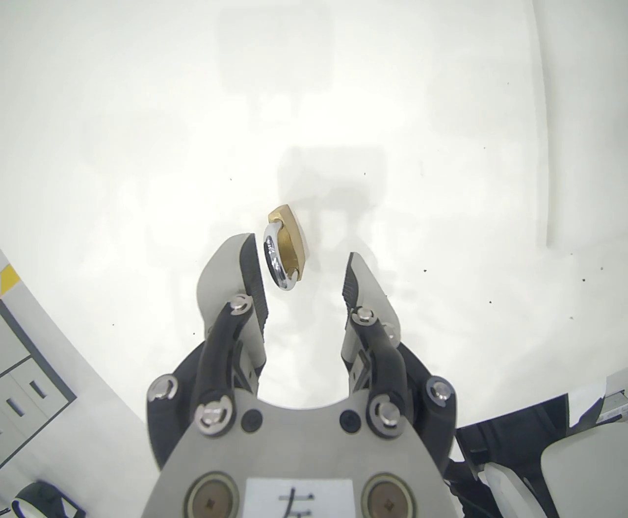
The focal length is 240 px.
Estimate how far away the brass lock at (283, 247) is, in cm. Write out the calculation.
Physical size: about 4.8 cm
Edges: (276, 208), (292, 288)
Size in pixels = sqrt((292 - 276)^2 + (288 - 208)^2) = 82 px
Depth = focal length * physical size / size in pixels = 240 * 4.8 / 82 = 14.0 cm
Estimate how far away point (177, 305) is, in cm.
20.3
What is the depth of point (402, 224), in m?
0.16
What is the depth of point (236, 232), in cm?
17.5
